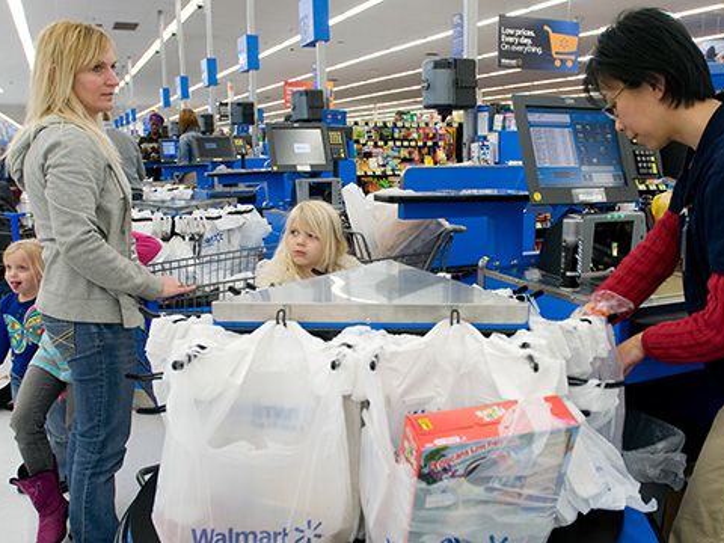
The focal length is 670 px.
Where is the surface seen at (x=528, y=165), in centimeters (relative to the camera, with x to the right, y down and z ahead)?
(53, -34, 208)

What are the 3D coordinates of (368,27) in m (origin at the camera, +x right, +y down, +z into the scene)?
(0.17, -5.62, 15.45)

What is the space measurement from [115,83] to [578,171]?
4.92 ft

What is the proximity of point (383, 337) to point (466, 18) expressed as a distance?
3.61 m

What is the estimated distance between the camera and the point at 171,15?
1518 cm

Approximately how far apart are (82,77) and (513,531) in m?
1.76

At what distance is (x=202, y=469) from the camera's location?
3.47 feet

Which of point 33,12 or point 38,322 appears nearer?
point 38,322

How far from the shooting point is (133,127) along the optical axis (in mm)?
23716

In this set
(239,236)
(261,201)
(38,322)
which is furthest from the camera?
(261,201)

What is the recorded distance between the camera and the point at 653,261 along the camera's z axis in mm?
1709

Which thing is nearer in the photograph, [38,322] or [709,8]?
[38,322]

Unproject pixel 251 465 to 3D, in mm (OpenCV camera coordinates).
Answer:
(-172, 302, 1058)

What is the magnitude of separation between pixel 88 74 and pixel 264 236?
70.4 inches

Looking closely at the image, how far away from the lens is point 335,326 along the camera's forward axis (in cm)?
123

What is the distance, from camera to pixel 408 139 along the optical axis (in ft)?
35.4

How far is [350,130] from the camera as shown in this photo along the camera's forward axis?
17.8 feet

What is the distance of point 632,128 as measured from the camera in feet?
4.77

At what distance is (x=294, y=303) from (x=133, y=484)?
2323 mm

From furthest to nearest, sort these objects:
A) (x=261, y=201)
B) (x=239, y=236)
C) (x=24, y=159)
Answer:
(x=261, y=201), (x=239, y=236), (x=24, y=159)

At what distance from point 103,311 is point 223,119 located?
357 inches

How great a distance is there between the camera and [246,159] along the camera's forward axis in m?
7.41

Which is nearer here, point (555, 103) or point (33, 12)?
point (555, 103)
